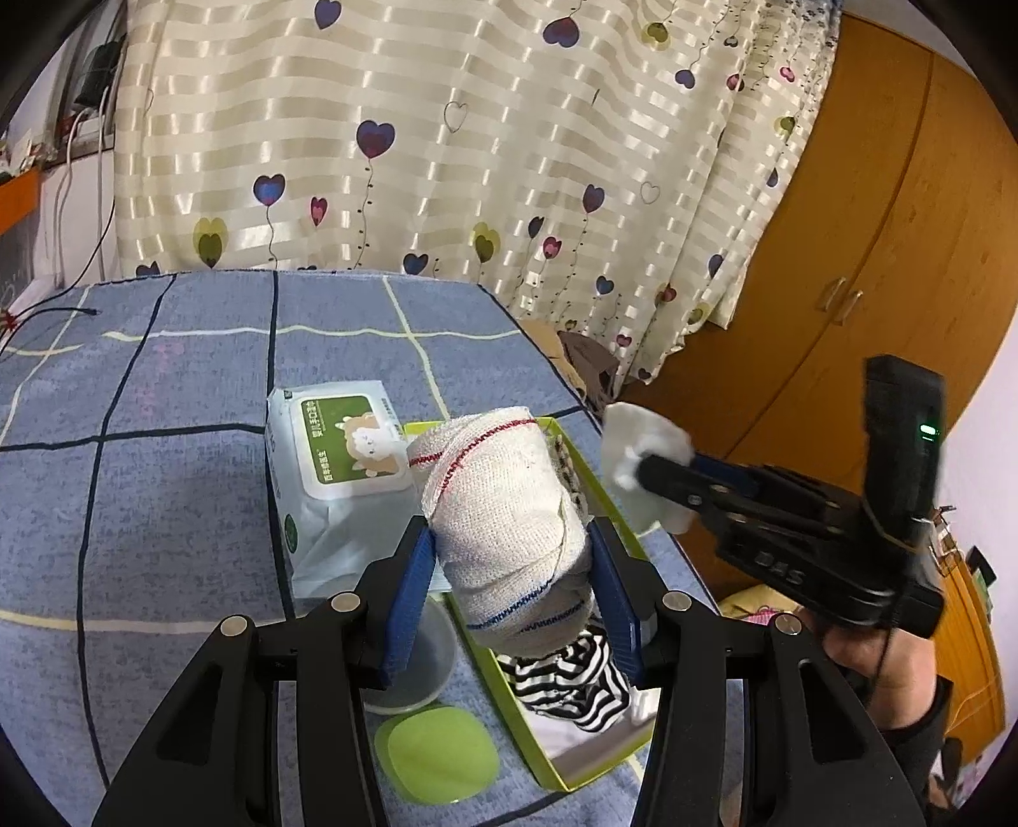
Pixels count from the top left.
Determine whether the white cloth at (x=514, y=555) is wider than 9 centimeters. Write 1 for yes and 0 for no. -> 0
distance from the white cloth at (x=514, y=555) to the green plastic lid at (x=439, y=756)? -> 11.7 centimeters.
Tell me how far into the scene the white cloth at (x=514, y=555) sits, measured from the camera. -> 9.9 centimeters.
